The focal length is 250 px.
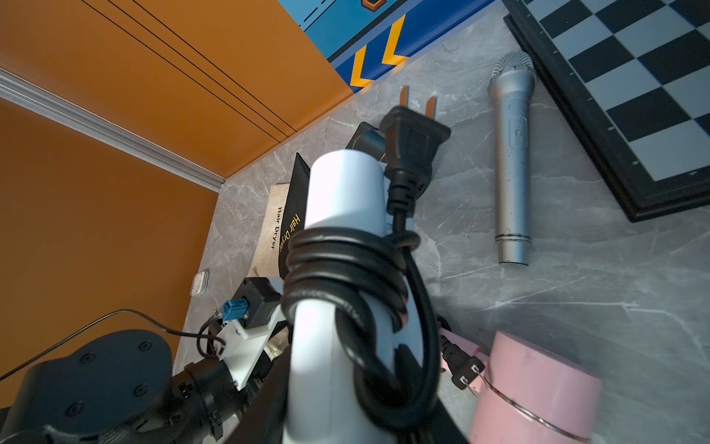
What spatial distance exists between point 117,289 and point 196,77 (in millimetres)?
549

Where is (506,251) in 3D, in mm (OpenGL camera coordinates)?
(157, -32, -244)

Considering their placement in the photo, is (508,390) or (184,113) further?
(184,113)

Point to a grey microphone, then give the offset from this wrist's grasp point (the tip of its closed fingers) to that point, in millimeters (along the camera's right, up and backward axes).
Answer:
(512, 161), offset (174, 105, -167)

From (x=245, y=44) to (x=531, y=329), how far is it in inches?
24.38

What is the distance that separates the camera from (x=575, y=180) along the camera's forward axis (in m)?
0.249

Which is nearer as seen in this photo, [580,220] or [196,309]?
[580,220]

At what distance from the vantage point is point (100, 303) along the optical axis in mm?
624

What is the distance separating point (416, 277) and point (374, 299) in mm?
22

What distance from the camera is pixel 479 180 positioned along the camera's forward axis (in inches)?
12.21

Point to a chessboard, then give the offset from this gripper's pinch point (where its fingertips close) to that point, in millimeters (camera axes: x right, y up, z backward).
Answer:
(634,95), offset (246, 147, -117)

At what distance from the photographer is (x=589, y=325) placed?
211mm

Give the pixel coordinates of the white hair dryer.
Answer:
(342,192)

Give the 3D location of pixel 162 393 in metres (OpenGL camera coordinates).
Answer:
(-0.120, -0.107, -0.162)

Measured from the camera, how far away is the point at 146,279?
2.314 ft

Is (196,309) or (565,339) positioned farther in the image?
(196,309)

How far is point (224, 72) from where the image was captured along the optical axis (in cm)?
54.7

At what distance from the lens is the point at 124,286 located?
0.666 meters

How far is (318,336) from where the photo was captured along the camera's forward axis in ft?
0.221

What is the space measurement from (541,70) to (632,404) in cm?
30.5

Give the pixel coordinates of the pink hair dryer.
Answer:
(537, 384)
